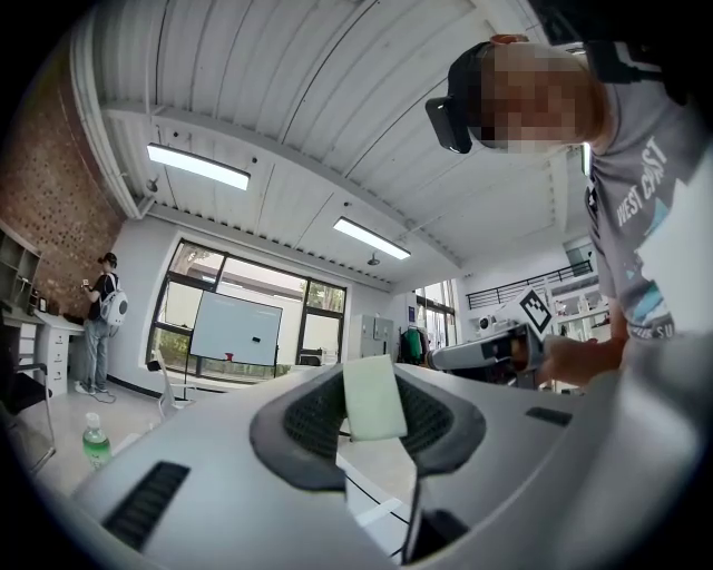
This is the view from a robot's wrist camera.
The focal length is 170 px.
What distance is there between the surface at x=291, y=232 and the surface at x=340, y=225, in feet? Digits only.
4.0
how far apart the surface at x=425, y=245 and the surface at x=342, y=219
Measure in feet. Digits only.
4.4
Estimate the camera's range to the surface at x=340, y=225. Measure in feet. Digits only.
6.0
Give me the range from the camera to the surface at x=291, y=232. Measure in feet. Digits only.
8.5
